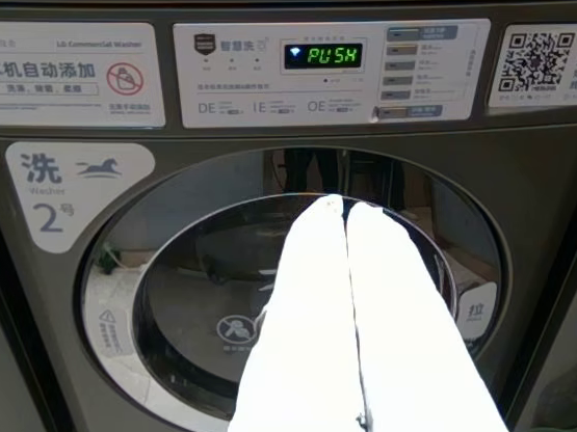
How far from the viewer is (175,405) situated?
3.130ft

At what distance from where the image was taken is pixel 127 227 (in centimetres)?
75.5

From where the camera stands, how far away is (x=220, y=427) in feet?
3.243

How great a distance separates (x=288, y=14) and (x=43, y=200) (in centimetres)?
32.6

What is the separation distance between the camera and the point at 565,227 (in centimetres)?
83.3

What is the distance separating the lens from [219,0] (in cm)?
58.8

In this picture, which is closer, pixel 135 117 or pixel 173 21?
pixel 173 21

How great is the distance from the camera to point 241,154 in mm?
696

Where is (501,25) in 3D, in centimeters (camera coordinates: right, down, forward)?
(19.0, -16.9, 62.8)

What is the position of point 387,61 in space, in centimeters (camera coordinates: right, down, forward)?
(9.0, -13.9, 63.8)

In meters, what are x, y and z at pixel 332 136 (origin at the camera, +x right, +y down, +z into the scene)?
(0.044, -0.077, 0.688)

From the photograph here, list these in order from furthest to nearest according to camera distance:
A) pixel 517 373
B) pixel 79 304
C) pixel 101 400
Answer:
pixel 517 373 > pixel 101 400 > pixel 79 304

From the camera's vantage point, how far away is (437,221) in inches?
31.00

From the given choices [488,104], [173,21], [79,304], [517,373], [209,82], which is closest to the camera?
[173,21]

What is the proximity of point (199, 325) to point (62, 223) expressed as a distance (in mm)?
230

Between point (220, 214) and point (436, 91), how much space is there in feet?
0.851

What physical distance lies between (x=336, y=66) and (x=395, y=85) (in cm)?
6.1

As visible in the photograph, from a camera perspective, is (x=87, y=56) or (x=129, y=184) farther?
(x=129, y=184)

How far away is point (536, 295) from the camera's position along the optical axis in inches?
35.72

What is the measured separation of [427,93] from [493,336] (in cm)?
41.4

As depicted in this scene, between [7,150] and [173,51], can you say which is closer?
[173,51]

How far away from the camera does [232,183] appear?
72.6cm

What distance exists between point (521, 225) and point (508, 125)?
152mm
